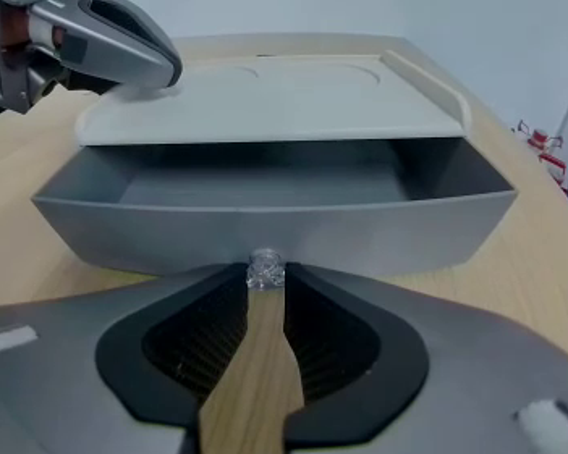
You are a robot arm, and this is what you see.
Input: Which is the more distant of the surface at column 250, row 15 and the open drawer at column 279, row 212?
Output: the surface at column 250, row 15
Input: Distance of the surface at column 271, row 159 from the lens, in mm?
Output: roughly 196 mm
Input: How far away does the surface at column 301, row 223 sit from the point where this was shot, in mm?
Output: roughly 112 mm
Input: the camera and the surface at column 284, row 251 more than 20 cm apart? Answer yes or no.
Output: no
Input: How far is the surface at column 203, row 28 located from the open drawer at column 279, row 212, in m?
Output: roughly 1.026 m
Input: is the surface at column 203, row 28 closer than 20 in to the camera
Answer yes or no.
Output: no
